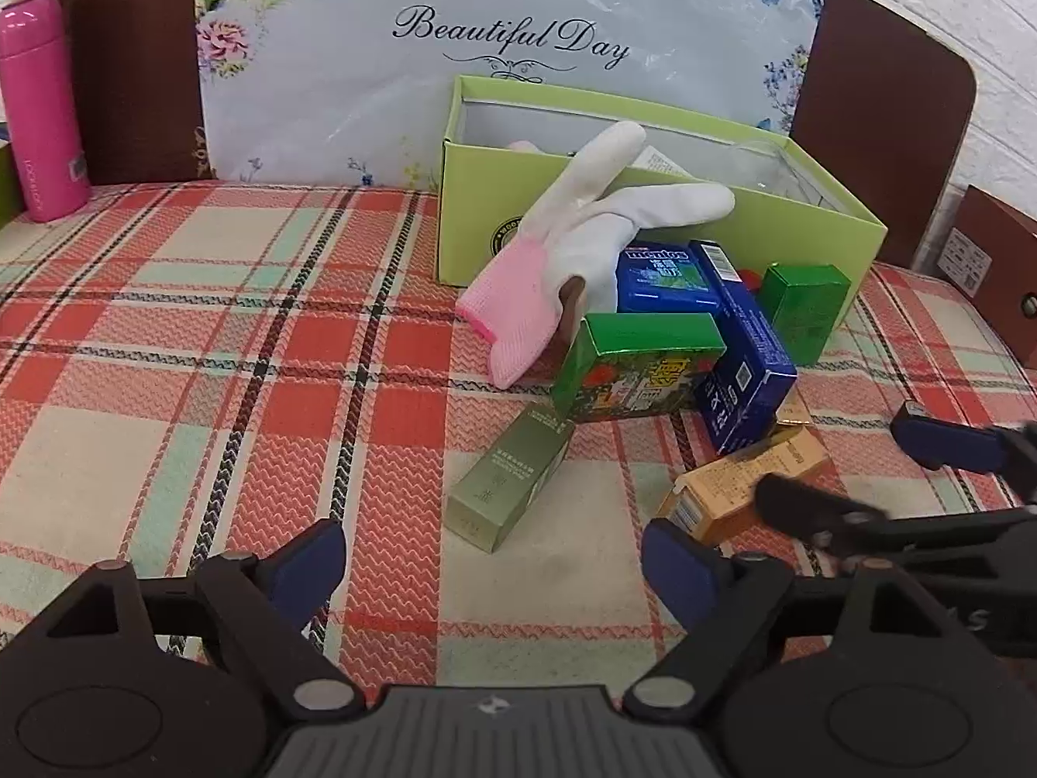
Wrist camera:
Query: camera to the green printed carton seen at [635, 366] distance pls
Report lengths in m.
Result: around 0.230 m
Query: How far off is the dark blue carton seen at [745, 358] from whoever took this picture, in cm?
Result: around 23.9 cm
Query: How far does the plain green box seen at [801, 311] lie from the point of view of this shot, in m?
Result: around 0.290 m
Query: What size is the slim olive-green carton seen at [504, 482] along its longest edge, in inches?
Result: around 2.6 in
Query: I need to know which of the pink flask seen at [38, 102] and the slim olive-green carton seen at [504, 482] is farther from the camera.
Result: the pink flask
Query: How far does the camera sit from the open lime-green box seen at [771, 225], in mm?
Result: around 293 mm
